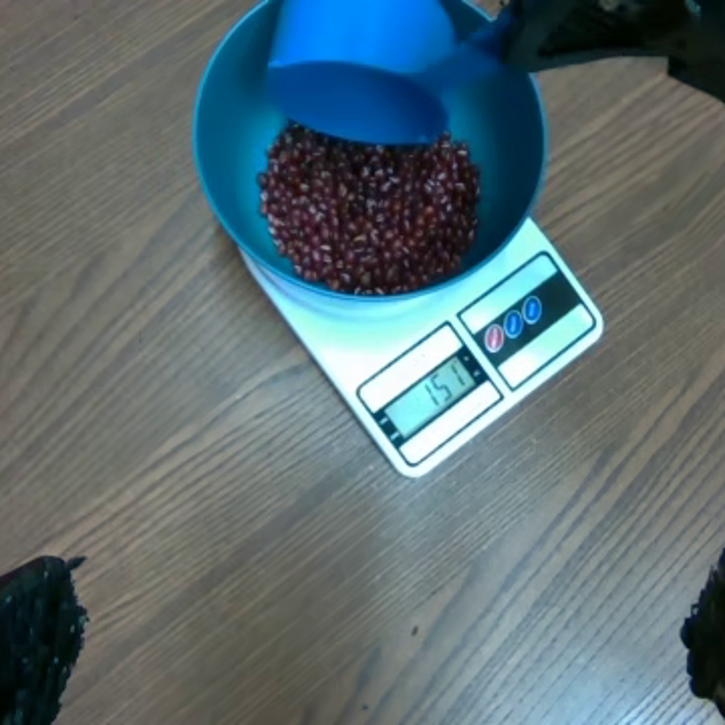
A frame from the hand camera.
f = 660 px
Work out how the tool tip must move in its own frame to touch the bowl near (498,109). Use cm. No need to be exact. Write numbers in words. right by five centimetres; up by four centimetres; forward by thirty centimetres
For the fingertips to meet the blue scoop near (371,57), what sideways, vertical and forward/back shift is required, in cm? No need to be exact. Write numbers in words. left by one centimetre; up by seven centimetres; forward by twenty-two centimetres
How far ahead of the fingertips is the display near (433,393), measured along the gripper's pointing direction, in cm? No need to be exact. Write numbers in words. twenty-six centimetres
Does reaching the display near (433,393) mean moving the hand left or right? right
